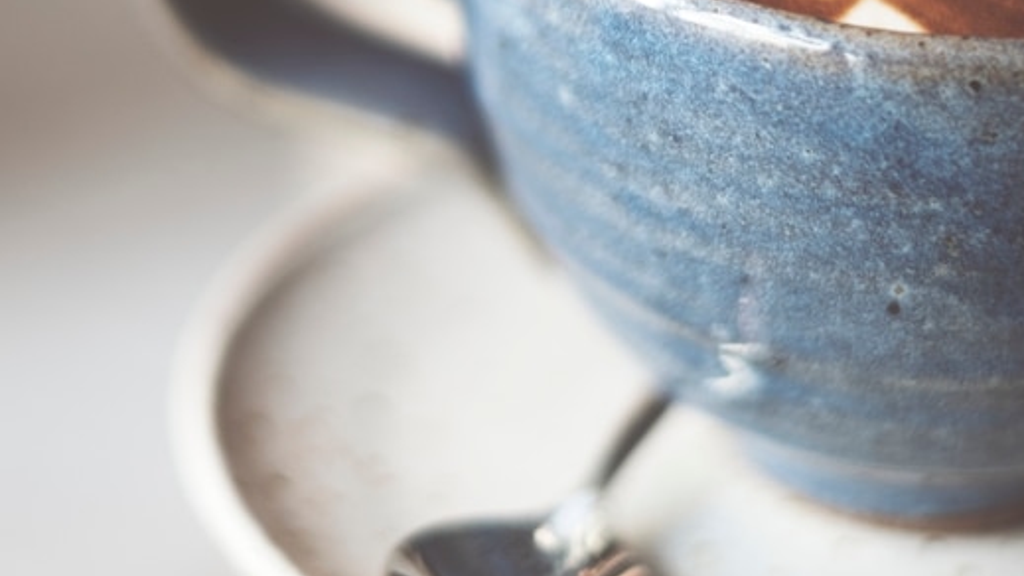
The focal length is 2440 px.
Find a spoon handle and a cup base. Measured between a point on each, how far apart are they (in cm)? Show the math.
Spoon handle: at (630, 438), depth ≈ 27.8 cm
Cup base: at (914, 492), depth ≈ 26.2 cm
Gap in the image plane ≈ 3.1 cm
Depth gap = 27.8 - 26.2 = 1.6 cm
Distance = √(gap in the image plane² + depth gap²) = √(3.1² + 1.6²) = 3.5 cm
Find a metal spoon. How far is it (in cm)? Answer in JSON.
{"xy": [533, 567], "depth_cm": 25.7}
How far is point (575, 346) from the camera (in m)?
0.298
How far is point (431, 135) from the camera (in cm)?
28.3
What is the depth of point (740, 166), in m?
0.227
